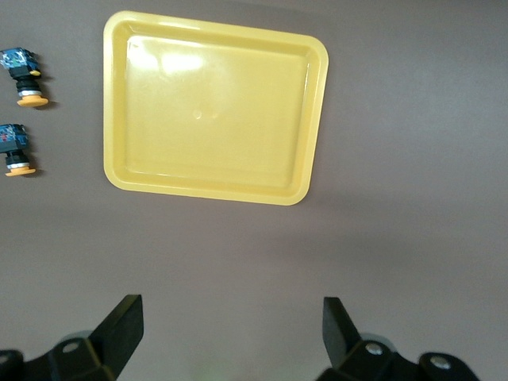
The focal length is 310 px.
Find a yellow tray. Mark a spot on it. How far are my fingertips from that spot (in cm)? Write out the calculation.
Where the fingertips would meet: at (235, 303), depth ~ 16.4 cm
Yellow tray: at (211, 111), depth ~ 50.0 cm
Ahead = object depth - fingertip depth = 50.0 - 16.4 = 33.6 cm
Right of the fingertips ~ -6.2 cm
Down from the fingertips ~ -19.0 cm
Total distance = sqrt(ahead**2 + right**2 + down**2) = sqrt(33.6**2 + (-6.2)**2 + (-19.0)**2) = 39.1 cm
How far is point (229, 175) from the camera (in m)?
0.526
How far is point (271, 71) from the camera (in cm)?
49.0
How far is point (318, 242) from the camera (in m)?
0.560
